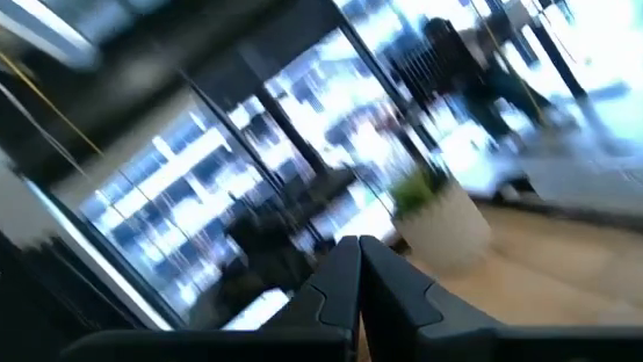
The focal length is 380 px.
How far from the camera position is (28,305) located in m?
2.577

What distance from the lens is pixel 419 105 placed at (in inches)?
130.84

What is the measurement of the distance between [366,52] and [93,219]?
275.9cm

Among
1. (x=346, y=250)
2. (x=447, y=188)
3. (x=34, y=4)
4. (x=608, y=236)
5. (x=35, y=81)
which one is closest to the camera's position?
(x=346, y=250)

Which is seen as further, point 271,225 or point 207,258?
point 207,258

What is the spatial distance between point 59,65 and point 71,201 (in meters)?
1.120

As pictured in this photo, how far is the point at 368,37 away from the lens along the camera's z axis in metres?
3.275

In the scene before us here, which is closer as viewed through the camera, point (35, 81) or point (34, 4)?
point (34, 4)

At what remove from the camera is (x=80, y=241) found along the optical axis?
306.5 centimetres

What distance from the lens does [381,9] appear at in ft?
10.696

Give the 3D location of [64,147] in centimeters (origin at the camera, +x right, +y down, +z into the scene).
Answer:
(-214.2, -27.5, 313.9)

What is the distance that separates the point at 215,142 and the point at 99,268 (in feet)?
4.594

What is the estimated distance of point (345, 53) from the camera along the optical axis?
3.281 m

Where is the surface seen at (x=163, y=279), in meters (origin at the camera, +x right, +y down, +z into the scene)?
(-1.409, 0.874, 3.338)

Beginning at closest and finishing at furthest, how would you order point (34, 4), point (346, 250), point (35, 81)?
point (346, 250) < point (34, 4) < point (35, 81)

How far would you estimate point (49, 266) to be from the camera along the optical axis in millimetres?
2776

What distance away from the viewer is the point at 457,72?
328.9cm

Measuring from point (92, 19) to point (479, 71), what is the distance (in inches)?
128.30

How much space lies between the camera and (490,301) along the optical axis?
1.685ft

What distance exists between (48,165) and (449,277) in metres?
3.549

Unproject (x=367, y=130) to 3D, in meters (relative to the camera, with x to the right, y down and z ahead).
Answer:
(0.408, -0.445, 3.344)

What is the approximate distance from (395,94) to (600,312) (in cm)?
309.0

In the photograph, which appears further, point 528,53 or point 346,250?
point 528,53
